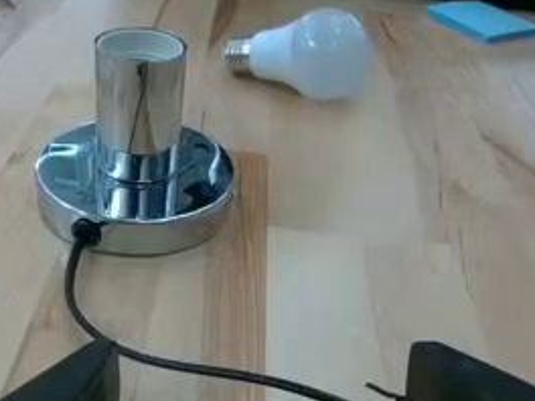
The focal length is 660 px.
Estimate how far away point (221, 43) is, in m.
0.501
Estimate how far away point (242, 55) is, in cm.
44.4
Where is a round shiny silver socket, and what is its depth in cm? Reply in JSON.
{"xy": [157, 217], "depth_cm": 29.0}
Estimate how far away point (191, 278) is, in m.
0.286
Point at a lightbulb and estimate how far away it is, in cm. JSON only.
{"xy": [311, 53], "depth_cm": 41.2}
